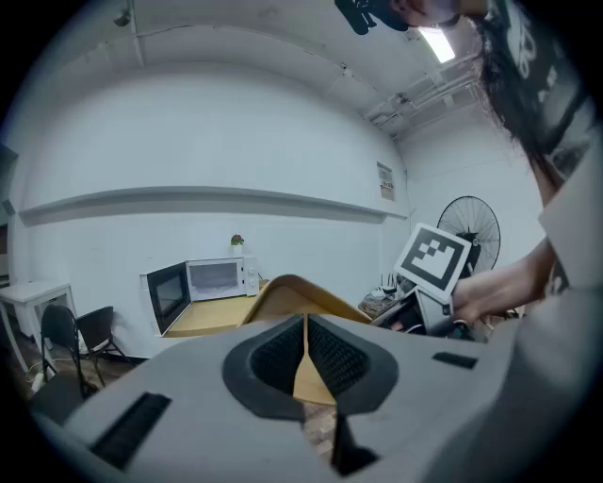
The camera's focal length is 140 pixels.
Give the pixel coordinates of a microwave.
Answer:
<218, 278>
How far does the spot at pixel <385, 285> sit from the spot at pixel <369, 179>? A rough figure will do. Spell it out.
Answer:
one hundred fifty-eight centimetres
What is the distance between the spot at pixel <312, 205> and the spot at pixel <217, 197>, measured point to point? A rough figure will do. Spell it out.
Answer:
ninety centimetres
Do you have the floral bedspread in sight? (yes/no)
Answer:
no
